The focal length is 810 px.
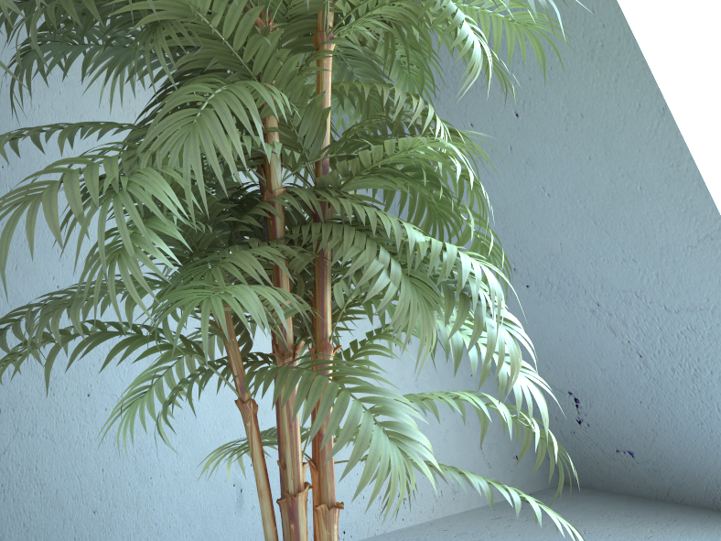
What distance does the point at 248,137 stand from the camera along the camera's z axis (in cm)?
114

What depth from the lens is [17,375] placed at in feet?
6.68

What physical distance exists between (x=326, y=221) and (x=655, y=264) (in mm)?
1245

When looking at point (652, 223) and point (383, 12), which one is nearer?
point (383, 12)

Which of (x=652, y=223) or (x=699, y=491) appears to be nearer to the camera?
(x=652, y=223)

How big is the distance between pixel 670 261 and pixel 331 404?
140 cm

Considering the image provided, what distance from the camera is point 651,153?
1.97 metres

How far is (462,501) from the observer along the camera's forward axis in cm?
289

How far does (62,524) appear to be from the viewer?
2.07 m

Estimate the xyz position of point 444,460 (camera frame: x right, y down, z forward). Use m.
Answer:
(0.29, 0.67, 2.86)

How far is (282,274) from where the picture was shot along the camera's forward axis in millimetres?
1232

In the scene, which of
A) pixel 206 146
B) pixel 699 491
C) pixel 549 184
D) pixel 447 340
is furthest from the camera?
pixel 699 491

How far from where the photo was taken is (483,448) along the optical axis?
297cm

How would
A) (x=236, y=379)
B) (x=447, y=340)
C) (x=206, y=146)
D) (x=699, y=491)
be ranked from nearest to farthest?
1. (x=206, y=146)
2. (x=447, y=340)
3. (x=236, y=379)
4. (x=699, y=491)

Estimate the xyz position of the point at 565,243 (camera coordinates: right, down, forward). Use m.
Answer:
(0.59, -0.08, 2.35)

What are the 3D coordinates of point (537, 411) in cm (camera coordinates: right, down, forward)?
(65, 52, 300)

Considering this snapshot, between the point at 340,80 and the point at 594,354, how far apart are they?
4.77 feet

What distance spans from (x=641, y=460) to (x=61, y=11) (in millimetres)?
2376

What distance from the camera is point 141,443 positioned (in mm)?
2212

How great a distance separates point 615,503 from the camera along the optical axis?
287 cm

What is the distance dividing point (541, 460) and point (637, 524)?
4.62ft

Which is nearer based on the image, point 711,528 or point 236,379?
point 236,379

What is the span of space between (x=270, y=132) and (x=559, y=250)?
1.38 meters
